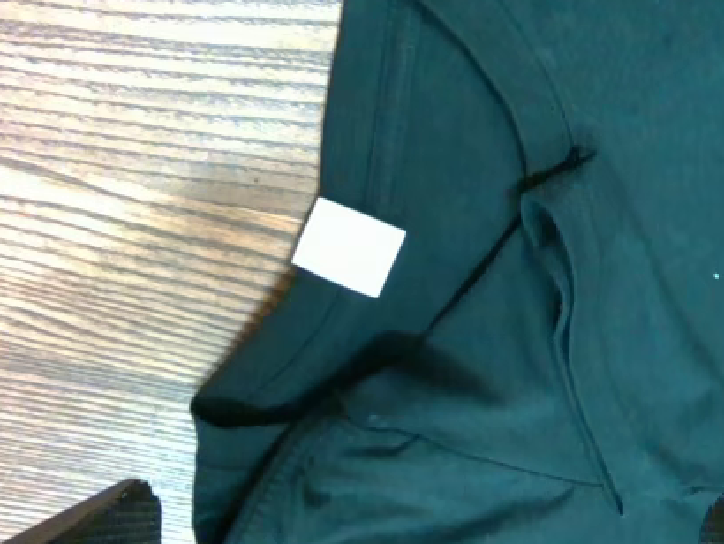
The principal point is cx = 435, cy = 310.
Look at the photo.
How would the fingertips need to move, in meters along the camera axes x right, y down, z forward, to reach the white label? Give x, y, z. (-0.032, -0.058, 0.121)
